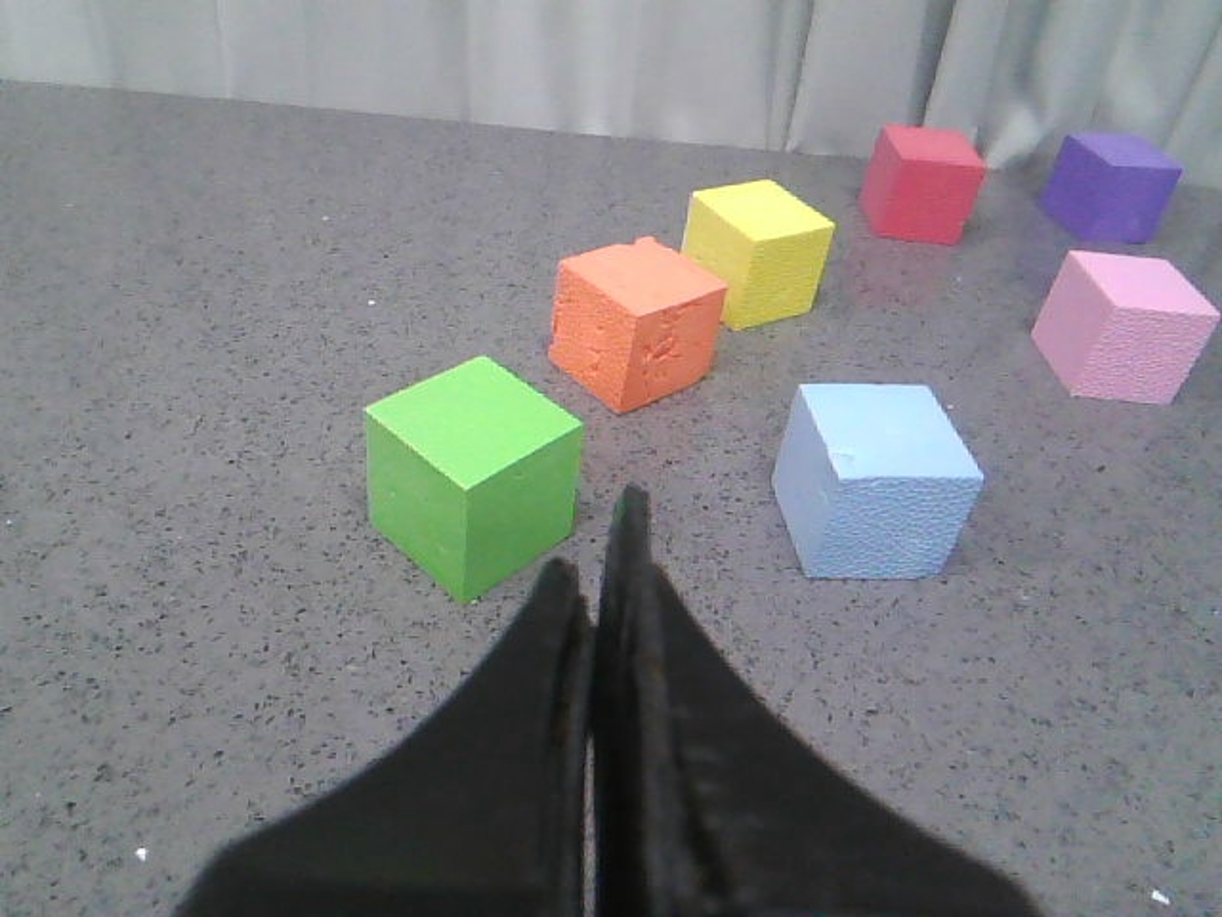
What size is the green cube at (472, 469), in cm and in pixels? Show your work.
Real size ~ 9.0 cm
Opposite edges: (390, 396), (555, 543)
Size in pixels = sqrt((555 - 390)**2 + (543 - 396)**2) = 221 px
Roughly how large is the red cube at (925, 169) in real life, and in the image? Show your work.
Real size ~ 7.9 cm
Opposite edges: (909, 239), (936, 129)
Size in pixels = sqrt((936 - 909)**2 + (239 - 129)**2) = 113 px
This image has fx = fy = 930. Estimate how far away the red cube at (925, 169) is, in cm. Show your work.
Depth = focal length * real size / size in pixels = 930 * 7.9 / 113 = 65.0 cm
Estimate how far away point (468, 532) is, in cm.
34.0
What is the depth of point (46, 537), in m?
0.366
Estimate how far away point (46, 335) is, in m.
0.465
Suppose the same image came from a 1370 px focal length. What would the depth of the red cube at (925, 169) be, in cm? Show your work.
Depth = focal length * real size / size in pixels = 1370 * 7.9 / 113 = 95.8 cm
